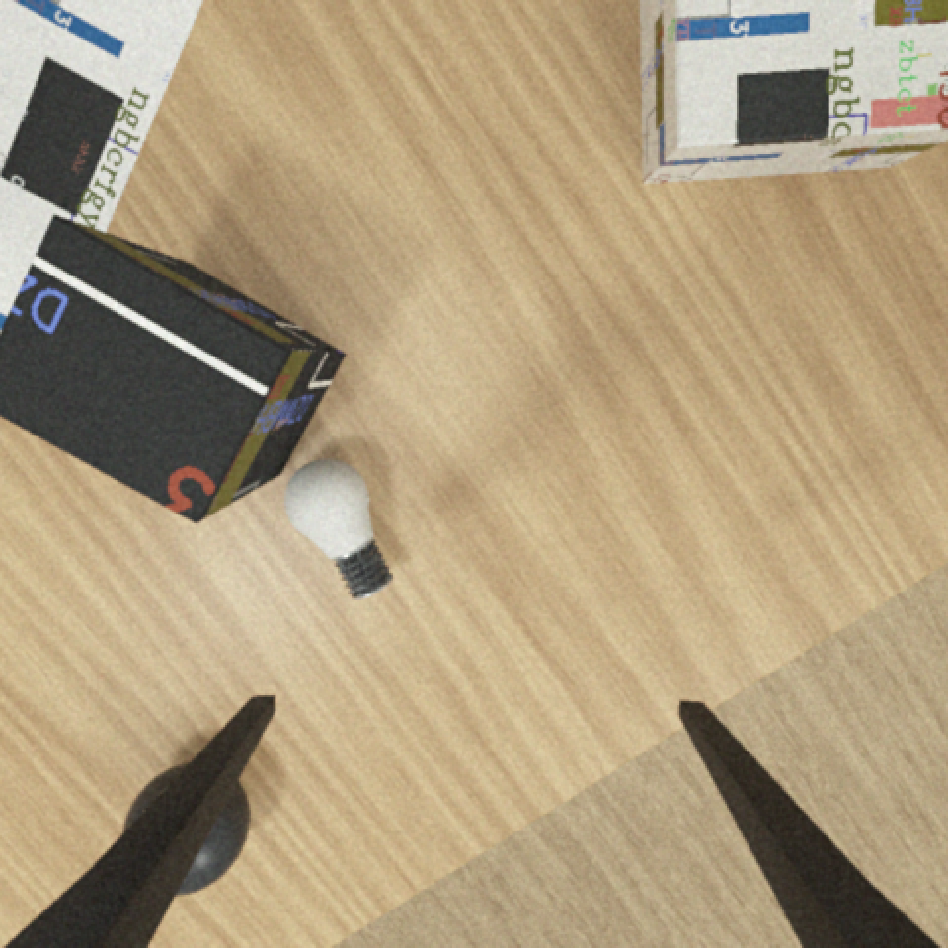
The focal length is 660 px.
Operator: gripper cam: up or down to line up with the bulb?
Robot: up
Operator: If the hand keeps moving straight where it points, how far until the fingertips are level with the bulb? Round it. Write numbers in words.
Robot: six centimetres
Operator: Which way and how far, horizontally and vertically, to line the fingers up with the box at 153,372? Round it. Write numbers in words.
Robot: eight centimetres to the left, eight centimetres up
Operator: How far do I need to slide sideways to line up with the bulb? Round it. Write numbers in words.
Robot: four centimetres to the left
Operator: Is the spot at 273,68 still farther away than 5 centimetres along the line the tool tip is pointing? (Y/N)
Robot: Y
